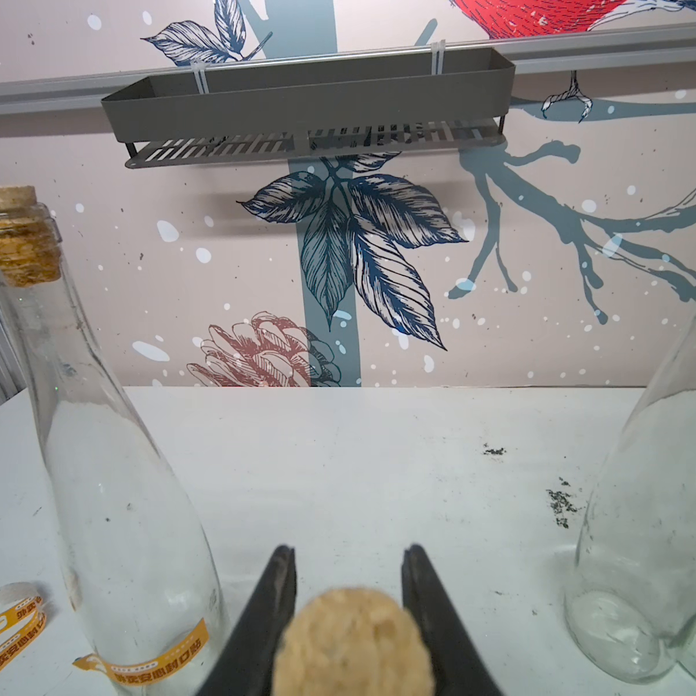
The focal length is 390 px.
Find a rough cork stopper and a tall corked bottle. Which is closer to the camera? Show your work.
Rough cork stopper: at (354, 651), depth ≈ 6.4 cm
Tall corked bottle: at (133, 547), depth ≈ 20.1 cm
Comparison: 6.4 < 20.1
Answer: rough cork stopper
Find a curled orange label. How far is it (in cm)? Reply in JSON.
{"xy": [149, 673], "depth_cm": 22.3}
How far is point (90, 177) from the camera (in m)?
0.575
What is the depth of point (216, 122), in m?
0.382
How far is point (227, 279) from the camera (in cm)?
62.3
